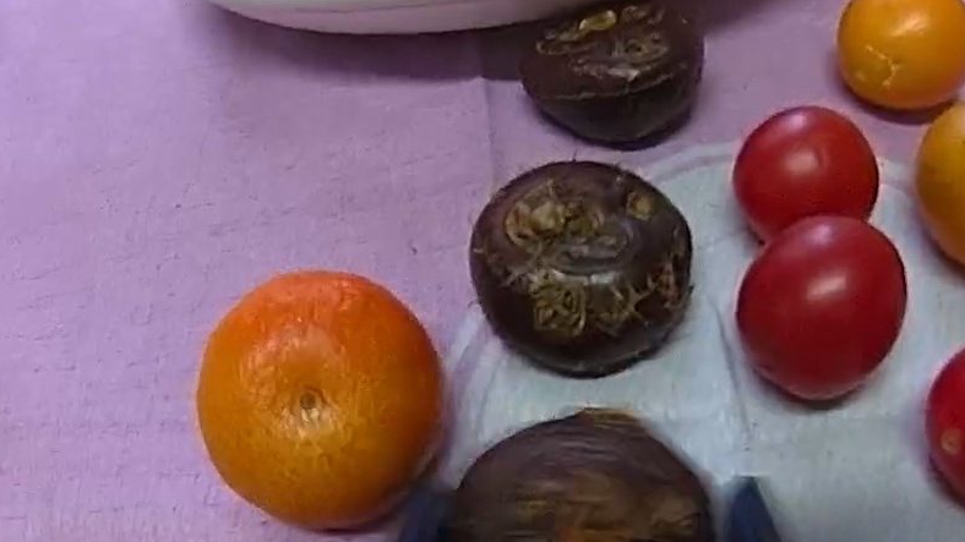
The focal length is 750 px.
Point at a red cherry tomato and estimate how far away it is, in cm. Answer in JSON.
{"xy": [822, 301], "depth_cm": 11.8}
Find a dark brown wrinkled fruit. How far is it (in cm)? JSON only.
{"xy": [583, 538], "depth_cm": 10.0}
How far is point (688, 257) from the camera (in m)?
0.140
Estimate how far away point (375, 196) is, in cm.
17.0
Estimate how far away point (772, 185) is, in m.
0.140
